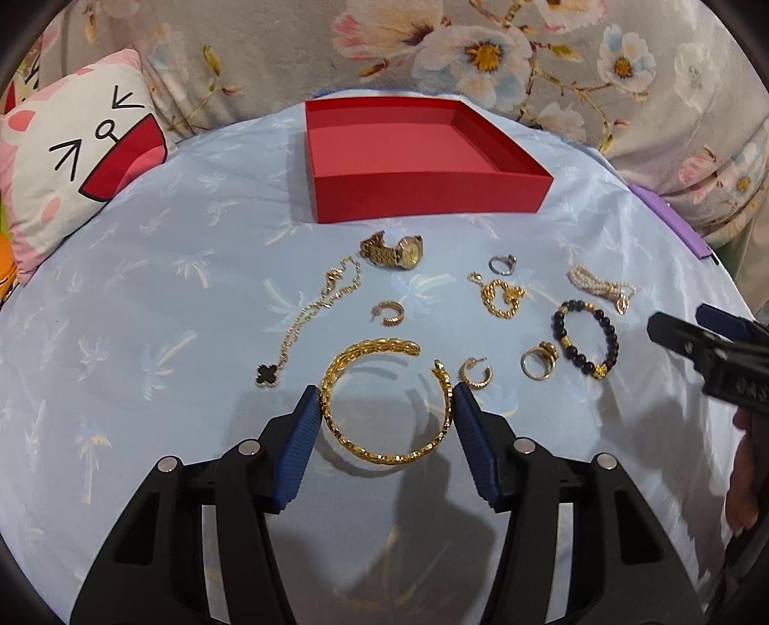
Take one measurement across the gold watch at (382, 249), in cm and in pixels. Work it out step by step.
Real span ≈ 4.6 cm
Opposite edges: (359, 247), (422, 254)
Apparent span = sqrt((422 - 359)^2 + (254 - 247)^2) = 63 px
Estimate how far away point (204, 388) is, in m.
0.14
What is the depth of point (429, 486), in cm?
11.3
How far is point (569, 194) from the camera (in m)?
0.33
